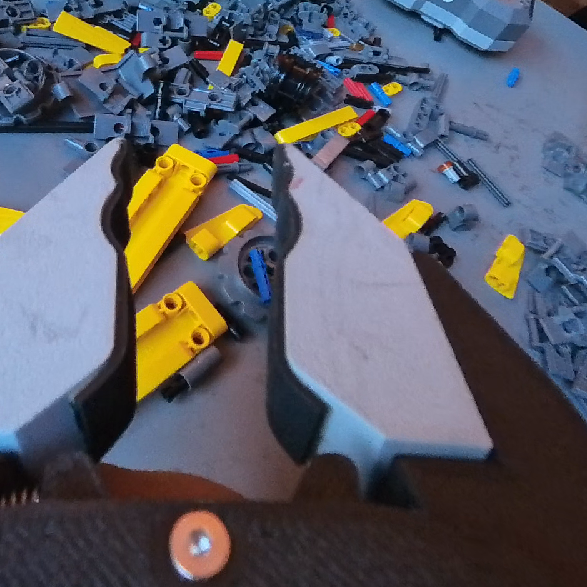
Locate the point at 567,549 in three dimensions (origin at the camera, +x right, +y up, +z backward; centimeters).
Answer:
(2.7, -2.5, -6.5)

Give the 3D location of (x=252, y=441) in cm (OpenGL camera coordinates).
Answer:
(-1.7, -4.8, -18.6)

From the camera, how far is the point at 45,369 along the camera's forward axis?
7.0 cm

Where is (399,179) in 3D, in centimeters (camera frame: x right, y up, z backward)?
(5.1, 5.9, -26.0)

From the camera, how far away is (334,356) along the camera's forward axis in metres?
0.079

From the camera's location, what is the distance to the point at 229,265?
7.65 inches

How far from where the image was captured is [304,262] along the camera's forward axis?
0.093 m

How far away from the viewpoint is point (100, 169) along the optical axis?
4.22 inches

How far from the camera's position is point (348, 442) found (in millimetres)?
73

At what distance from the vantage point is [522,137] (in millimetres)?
325

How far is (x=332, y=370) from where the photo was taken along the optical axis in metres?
0.077

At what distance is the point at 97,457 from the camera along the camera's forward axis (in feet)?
0.256

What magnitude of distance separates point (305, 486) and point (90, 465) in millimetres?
25
